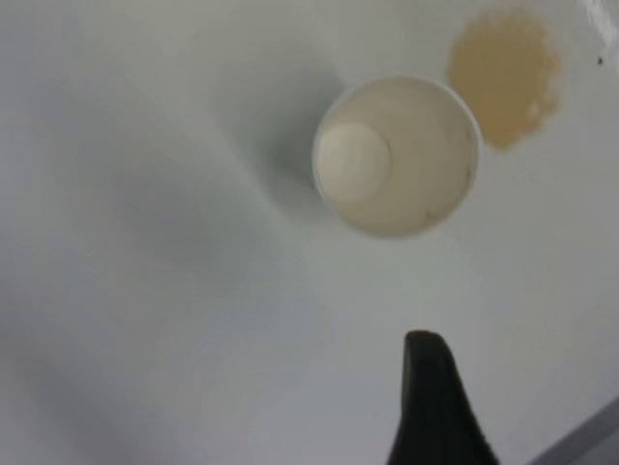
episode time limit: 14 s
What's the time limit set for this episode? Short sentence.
The episode time limit is 14 s.
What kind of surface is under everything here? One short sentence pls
It's a smooth, plain white or light grey surface.
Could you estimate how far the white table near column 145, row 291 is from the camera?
41.3 centimetres
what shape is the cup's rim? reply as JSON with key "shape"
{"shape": "round"}
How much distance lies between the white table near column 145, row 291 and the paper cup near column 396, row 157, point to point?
20.0 centimetres
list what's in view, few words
white cup, tan stain, black gripper finger, pale surface
